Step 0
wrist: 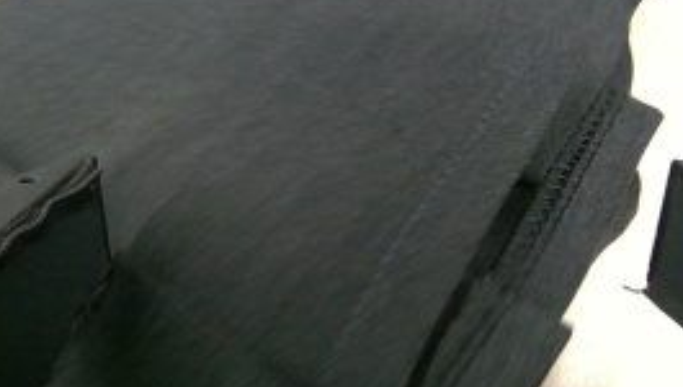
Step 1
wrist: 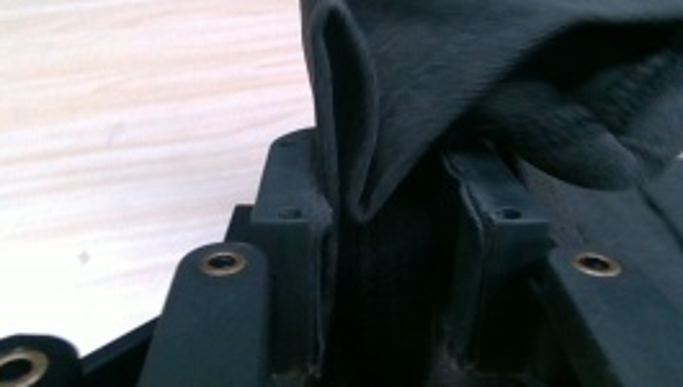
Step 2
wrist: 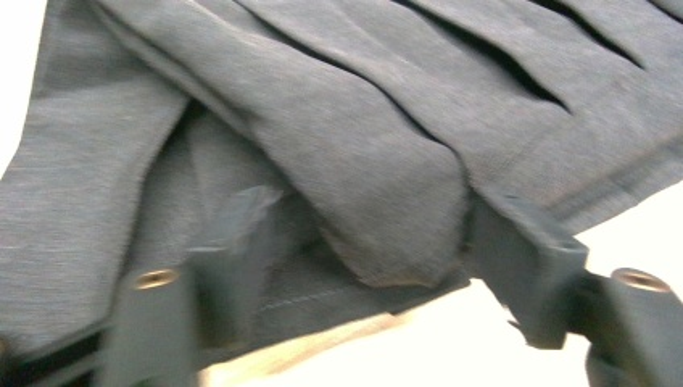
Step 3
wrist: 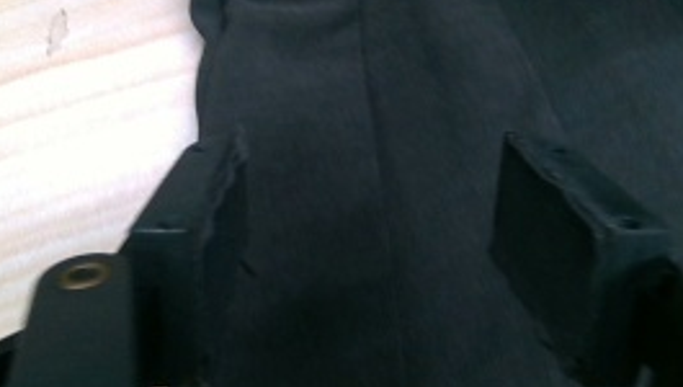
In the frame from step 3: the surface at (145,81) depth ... 17.0 centimeters
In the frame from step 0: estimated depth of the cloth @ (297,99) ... 15.1 centimeters
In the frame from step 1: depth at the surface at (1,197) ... 26.6 centimeters
